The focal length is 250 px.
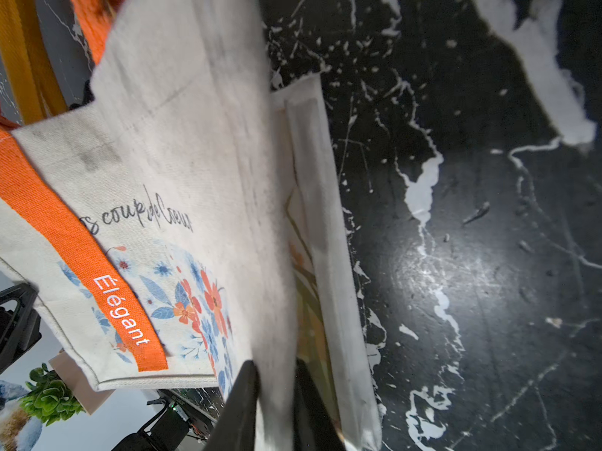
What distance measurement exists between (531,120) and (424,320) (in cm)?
9.7

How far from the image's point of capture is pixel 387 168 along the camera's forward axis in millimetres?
121

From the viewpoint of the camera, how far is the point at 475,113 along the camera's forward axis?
99 millimetres

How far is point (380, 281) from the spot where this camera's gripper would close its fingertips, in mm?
78

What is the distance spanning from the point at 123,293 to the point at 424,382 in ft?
0.816

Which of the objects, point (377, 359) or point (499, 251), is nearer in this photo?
point (499, 251)

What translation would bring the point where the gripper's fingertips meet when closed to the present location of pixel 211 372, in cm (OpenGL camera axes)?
(-8.6, -9.5, -16.4)

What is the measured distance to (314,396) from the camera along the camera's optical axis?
0.075 meters

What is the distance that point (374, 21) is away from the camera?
0.330 feet

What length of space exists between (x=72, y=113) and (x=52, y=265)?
0.447ft

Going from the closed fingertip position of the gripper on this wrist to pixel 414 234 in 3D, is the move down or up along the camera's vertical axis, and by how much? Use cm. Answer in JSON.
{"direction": "up", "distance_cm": 4.8}

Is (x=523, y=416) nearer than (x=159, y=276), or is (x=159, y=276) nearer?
(x=523, y=416)

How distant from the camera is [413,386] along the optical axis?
0.168 metres

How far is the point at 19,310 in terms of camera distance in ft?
0.696

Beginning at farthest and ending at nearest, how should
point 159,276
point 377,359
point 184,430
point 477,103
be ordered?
point 184,430, point 159,276, point 377,359, point 477,103

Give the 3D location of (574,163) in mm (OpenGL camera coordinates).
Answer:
(90, 19, -94)

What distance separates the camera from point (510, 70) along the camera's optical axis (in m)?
0.091

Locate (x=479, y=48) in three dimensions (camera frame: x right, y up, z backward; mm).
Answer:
(59, 55, -92)

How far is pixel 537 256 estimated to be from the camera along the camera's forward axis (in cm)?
11.0

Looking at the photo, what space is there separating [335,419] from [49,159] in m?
0.224

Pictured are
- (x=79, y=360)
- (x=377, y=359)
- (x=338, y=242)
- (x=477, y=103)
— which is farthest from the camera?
(x=79, y=360)

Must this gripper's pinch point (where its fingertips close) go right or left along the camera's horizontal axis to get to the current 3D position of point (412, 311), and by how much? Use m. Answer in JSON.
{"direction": "right", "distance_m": 0.070}

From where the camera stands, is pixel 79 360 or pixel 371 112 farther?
pixel 79 360

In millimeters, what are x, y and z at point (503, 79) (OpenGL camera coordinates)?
(67, 45, -93)

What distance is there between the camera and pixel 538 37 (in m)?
0.085

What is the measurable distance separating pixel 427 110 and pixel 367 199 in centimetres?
4.3

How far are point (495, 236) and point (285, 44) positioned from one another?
0.120 metres
